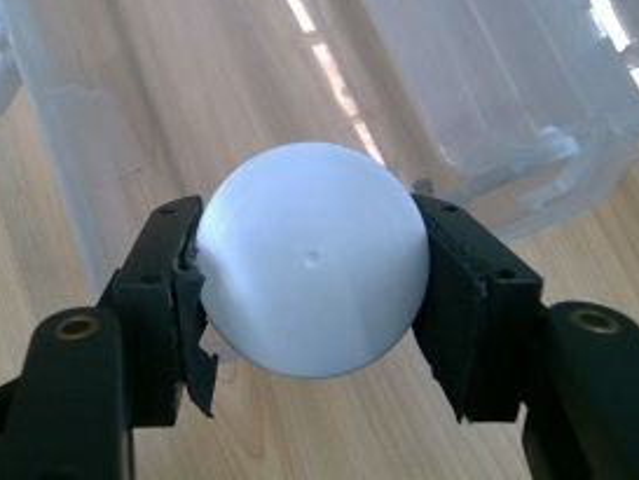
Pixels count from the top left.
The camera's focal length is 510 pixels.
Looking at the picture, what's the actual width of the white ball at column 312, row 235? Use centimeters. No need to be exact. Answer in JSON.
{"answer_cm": 4}
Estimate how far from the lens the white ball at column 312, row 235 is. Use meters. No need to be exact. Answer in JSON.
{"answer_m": 0.09}
